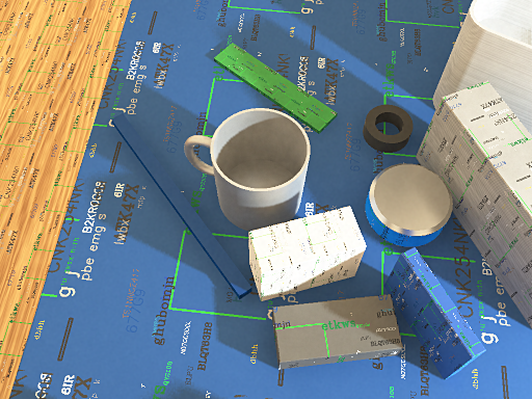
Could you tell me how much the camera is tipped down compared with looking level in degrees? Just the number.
61
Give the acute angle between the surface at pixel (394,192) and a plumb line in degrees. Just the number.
90
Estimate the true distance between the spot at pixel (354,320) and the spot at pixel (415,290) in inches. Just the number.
2.5
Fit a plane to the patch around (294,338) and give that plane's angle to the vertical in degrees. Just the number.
90
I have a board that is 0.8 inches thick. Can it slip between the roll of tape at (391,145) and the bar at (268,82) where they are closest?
Yes.
